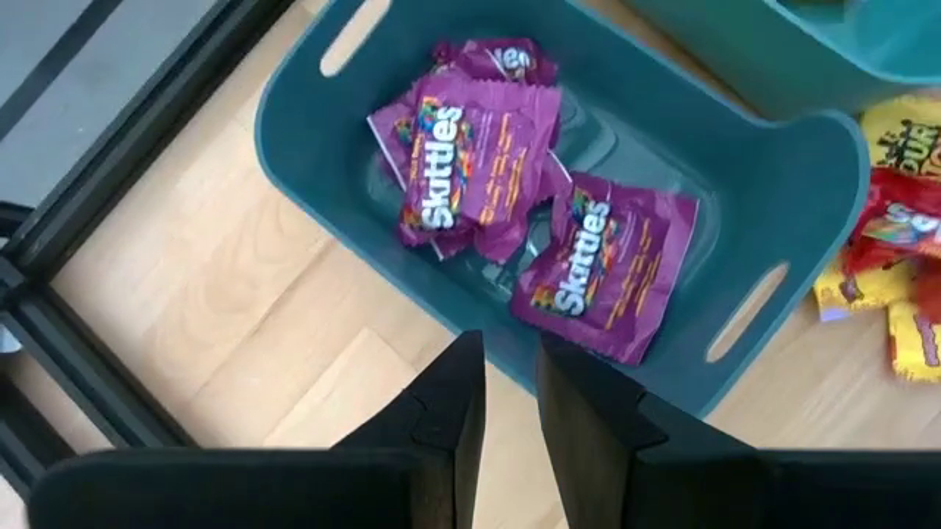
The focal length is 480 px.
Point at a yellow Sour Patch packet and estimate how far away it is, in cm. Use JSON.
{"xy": [900, 124], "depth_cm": 22.1}
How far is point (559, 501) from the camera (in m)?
0.236
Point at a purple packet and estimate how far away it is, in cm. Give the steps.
Pixel: (593, 291)
Opposite edges: (551, 235), (672, 287)
Apparent size = √((672 − 551)² + (287 − 235)²) = 132 px
Real size ≈ 6.2 cm
Depth = focal length × real size ÷ apparent size = 480 × 6.2 ÷ 132 = 22.5 cm
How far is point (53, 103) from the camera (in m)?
1.144
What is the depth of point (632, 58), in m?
0.208
